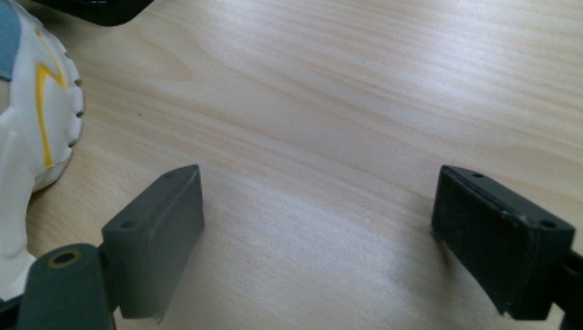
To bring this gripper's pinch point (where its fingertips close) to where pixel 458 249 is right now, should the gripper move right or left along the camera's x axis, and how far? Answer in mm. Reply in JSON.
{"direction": "right", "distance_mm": 36}

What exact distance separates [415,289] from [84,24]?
0.645 feet

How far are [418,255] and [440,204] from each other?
23mm

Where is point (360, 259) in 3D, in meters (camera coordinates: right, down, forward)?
(0.023, 0.031, 0.099)

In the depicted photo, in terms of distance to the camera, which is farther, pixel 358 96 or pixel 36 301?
pixel 358 96

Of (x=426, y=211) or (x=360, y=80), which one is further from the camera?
(x=360, y=80)

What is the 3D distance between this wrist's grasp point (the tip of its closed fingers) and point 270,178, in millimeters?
17

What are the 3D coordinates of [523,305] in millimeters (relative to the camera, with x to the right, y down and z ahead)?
(49, 30, 63)

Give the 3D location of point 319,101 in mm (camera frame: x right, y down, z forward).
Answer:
(12, -28, 130)

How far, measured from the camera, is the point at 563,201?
108mm

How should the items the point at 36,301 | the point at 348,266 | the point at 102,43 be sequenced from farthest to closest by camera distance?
the point at 102,43, the point at 348,266, the point at 36,301

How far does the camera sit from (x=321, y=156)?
117 mm

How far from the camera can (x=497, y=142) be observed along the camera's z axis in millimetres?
120

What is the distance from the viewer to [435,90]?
13.3 centimetres

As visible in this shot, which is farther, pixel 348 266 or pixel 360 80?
pixel 360 80

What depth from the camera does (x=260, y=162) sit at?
11.6 centimetres

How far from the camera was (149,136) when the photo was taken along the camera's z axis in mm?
122

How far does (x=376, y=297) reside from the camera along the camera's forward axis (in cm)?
9.3

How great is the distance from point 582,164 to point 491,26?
8.1 centimetres

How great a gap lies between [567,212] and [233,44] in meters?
0.154

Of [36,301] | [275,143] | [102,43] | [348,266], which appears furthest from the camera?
[102,43]

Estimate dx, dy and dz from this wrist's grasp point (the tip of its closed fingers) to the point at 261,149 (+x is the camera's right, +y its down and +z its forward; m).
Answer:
(-0.020, -0.013, 0.006)

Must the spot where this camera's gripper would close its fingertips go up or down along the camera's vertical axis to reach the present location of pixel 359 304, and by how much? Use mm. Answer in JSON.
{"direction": "down", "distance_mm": 37}

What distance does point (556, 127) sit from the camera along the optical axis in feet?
0.403

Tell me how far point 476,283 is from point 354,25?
0.127 m

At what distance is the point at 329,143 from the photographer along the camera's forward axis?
0.393ft

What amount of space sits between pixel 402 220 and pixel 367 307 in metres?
0.032
